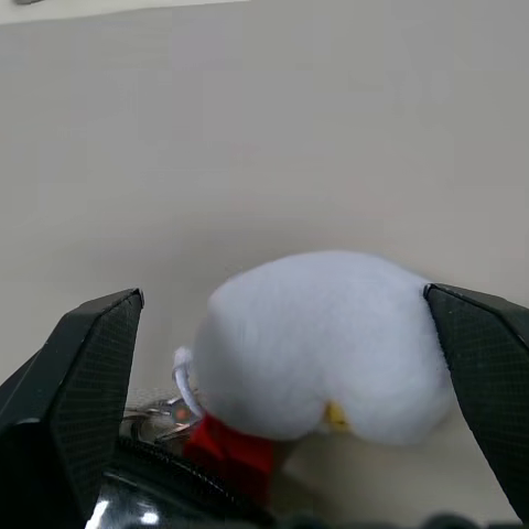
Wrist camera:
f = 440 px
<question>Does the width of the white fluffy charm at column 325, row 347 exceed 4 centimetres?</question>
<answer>Yep</answer>
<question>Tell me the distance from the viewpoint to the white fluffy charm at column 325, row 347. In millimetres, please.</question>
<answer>~97 millimetres</answer>
